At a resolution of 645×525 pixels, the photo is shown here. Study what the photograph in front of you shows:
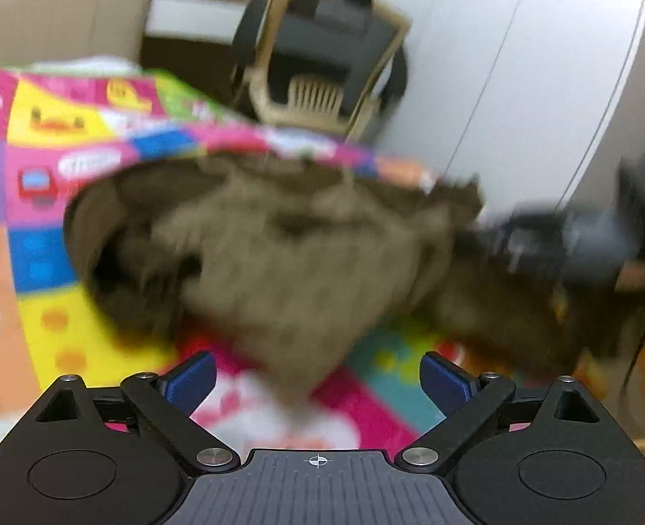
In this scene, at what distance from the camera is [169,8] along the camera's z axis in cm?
95.4

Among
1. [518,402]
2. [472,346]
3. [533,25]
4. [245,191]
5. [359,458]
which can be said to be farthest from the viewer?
[533,25]

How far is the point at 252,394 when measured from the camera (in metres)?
0.197

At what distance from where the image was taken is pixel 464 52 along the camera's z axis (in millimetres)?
868

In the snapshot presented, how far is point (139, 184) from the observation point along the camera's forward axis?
29.5cm

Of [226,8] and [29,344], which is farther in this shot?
[226,8]

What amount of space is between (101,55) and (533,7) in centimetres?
137.1

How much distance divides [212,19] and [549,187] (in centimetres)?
125.9

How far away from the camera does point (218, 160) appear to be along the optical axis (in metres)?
0.380

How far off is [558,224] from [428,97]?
3.210 ft

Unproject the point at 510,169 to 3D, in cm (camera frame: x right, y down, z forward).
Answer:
(47.9, -24.2, 78.6)

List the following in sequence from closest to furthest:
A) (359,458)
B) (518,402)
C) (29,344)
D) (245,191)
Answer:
(359,458), (518,402), (29,344), (245,191)

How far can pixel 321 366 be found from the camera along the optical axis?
18.6cm

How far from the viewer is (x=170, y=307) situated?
0.656 feet

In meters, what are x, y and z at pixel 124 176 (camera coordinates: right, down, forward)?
(-0.194, -0.086, 0.297)

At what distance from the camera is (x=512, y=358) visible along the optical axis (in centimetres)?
26.9

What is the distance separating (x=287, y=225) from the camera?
1.001ft

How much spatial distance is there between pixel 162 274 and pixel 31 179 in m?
0.260

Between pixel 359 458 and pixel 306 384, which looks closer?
pixel 359 458

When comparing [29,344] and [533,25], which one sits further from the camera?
[533,25]

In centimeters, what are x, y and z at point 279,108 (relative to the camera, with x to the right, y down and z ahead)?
(-13.6, -48.6, 102.7)

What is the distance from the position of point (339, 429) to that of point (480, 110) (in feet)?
3.113

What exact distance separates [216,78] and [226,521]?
162.6 cm
